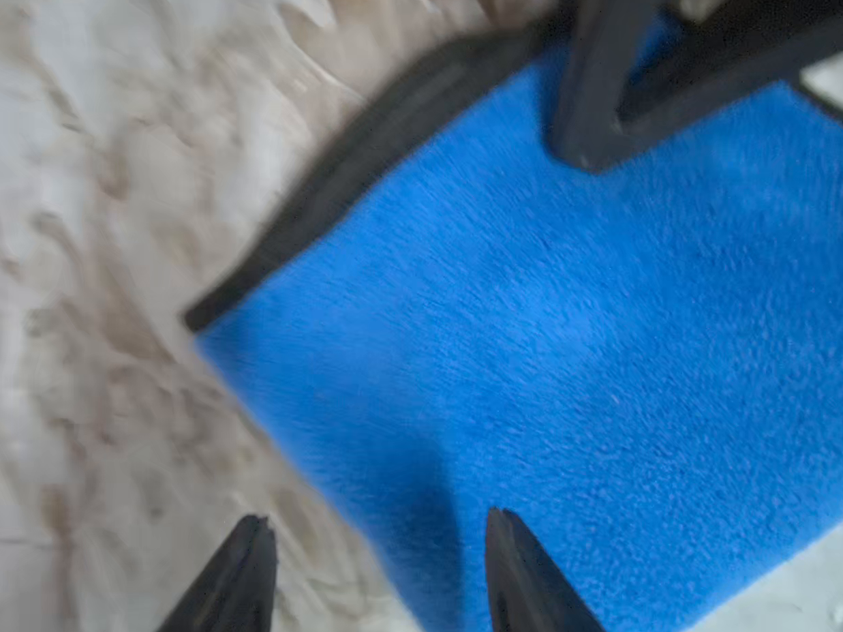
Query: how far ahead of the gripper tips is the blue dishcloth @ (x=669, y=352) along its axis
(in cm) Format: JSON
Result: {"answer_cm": 4.1}
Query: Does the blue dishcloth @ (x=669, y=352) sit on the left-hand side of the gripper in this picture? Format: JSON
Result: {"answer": false}
